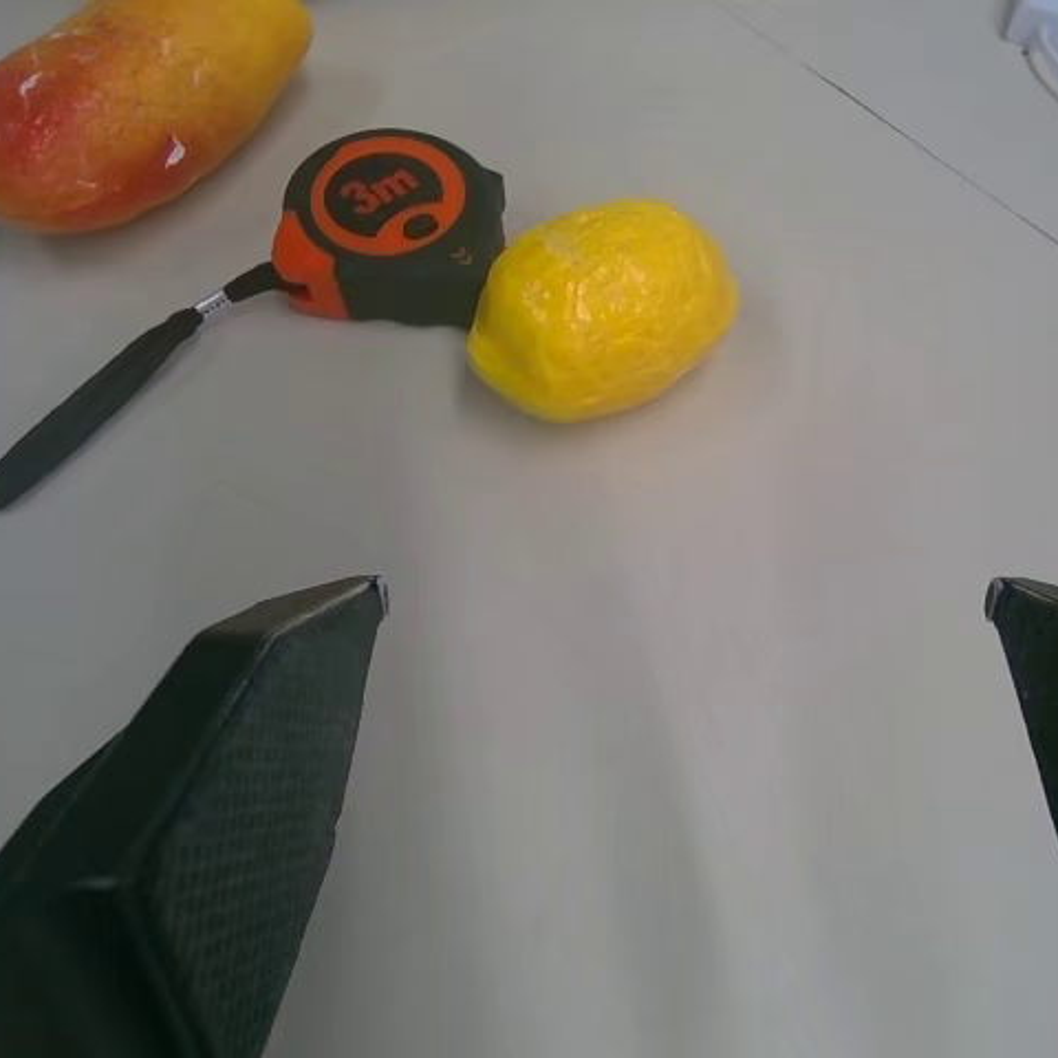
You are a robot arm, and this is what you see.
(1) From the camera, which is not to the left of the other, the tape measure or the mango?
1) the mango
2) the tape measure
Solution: 2
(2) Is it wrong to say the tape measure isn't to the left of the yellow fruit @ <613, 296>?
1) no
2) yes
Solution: 2
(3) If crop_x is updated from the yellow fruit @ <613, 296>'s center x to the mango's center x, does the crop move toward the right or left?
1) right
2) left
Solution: 2
